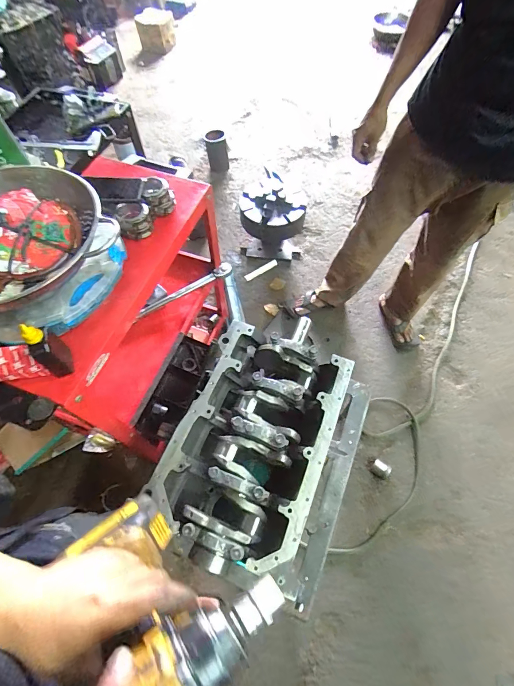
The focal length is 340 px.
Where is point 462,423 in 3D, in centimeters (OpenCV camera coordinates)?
(78.8, 30.7, 132.1)

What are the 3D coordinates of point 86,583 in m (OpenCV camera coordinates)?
(-0.150, 0.211, 0.304)

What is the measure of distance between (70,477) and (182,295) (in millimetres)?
792

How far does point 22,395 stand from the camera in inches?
24.88

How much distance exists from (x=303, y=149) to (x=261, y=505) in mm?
2198

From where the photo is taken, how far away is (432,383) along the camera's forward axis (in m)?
1.399

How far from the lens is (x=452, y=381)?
1406 mm

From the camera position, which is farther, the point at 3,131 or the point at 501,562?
the point at 501,562

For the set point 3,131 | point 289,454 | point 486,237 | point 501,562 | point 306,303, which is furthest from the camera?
point 486,237

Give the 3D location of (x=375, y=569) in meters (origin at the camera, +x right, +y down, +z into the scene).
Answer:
(0.382, 0.729, 1.110)

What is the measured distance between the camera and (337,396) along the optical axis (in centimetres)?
70.2

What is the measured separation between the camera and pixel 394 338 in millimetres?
1486

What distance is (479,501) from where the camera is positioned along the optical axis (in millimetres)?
1179

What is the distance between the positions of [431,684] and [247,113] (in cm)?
295.3

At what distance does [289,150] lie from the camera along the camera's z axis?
7.194 feet

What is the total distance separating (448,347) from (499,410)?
0.302m

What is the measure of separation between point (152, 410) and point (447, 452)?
3.465 feet

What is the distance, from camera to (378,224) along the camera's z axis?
44.13 inches

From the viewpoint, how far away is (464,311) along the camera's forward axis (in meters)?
1.565

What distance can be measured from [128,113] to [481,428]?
5.463 ft

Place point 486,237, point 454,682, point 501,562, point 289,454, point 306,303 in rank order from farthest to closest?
1. point 486,237
2. point 306,303
3. point 501,562
4. point 454,682
5. point 289,454

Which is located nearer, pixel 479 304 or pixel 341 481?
pixel 341 481

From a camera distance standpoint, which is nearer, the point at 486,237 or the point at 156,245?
the point at 156,245
